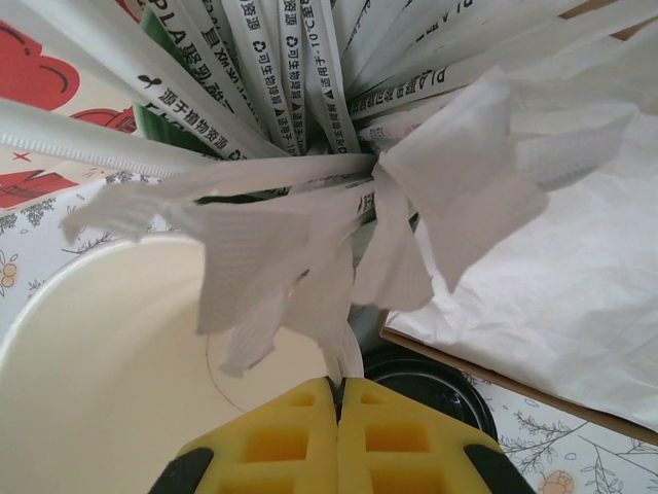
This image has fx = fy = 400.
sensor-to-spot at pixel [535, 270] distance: 21.3 cm.
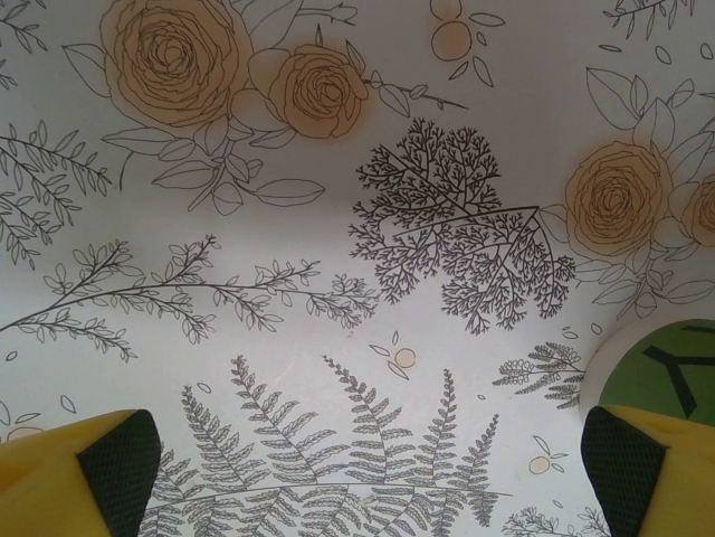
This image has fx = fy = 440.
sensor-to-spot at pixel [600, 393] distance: 15.6 cm.
